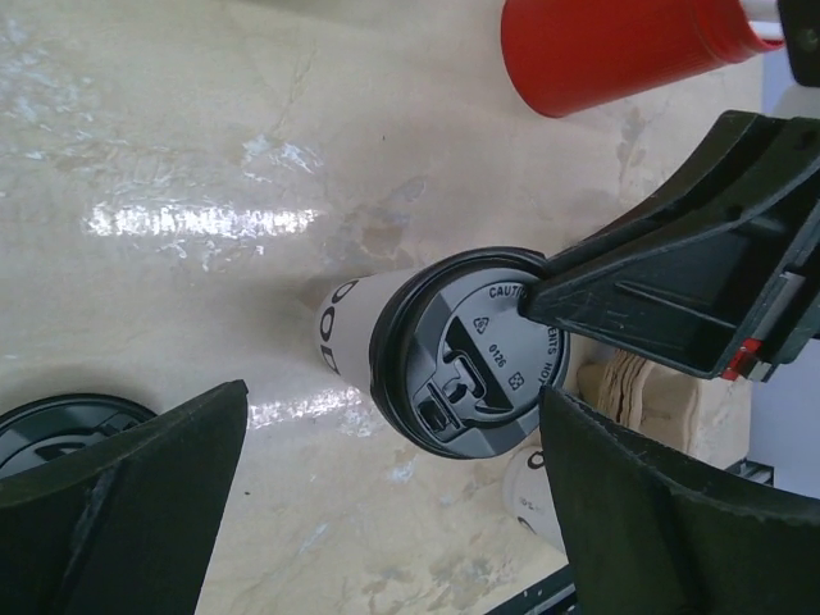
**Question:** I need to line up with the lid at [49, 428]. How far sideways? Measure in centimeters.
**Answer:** left: 15 centimeters

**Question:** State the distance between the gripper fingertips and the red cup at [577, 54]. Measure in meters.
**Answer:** 0.29 meters

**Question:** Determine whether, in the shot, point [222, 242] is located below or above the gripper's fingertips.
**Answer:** above

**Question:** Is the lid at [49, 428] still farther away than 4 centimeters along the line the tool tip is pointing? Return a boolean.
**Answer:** false

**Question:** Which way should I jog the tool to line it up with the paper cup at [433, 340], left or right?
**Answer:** right

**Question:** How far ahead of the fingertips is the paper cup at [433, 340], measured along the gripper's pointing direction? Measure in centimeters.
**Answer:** 4 centimeters

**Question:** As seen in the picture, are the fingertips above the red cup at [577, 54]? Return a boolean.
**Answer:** false

